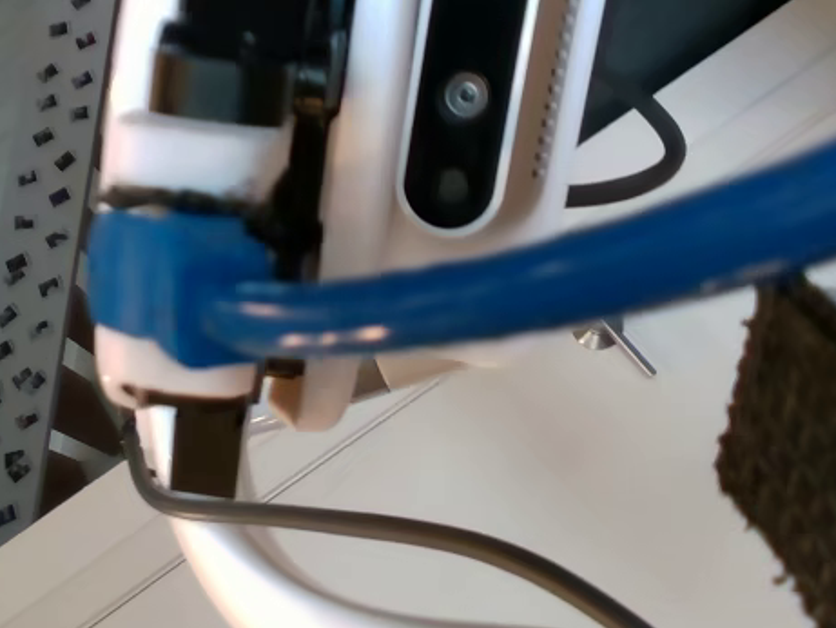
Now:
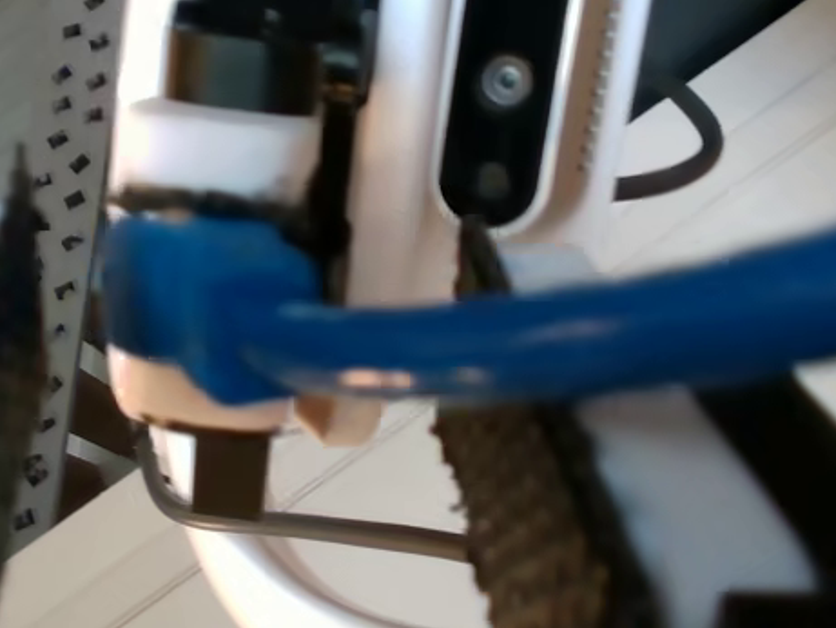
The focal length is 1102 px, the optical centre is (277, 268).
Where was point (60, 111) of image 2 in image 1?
[46, 109]
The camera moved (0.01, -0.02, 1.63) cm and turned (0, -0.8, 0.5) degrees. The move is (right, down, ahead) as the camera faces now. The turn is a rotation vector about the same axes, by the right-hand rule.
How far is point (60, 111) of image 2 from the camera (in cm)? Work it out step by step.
Match in image 1: (46, 109)
Lens distortion: small
Corrected for the turn = (46, 109) rotated by (0, 0.8, -0.5) degrees = (61, 111)
Parallax in x = 61 - 60 = 1 px, too small to triangulate
Depth by eye: about 428.8 cm
